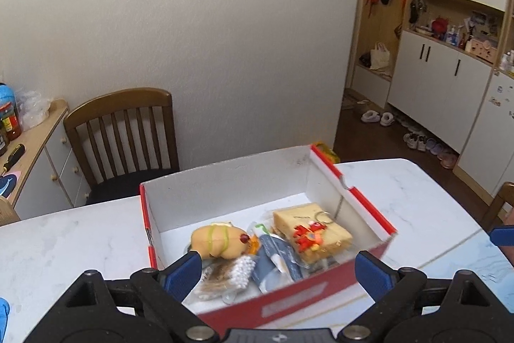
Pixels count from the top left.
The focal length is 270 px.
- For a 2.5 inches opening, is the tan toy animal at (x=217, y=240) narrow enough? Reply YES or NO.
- YES
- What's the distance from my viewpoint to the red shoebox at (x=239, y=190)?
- around 17.1 inches
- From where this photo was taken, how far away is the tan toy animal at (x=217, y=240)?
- around 12.8 inches
